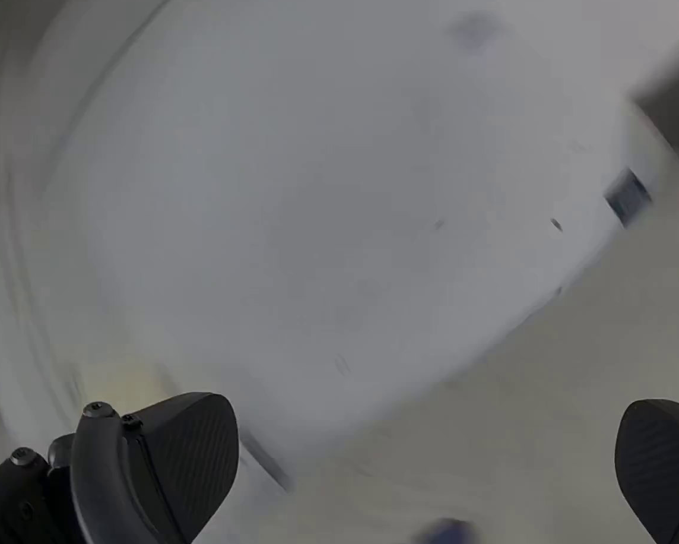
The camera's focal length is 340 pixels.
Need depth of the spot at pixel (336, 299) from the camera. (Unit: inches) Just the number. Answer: 51.3
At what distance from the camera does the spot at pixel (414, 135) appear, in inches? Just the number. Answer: 45.3
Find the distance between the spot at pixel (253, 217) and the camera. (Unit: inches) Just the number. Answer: 54.1
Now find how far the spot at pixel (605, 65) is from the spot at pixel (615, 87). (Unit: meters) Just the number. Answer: 0.107
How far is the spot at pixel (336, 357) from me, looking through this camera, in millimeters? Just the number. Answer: 1330
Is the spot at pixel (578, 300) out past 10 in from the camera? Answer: Yes
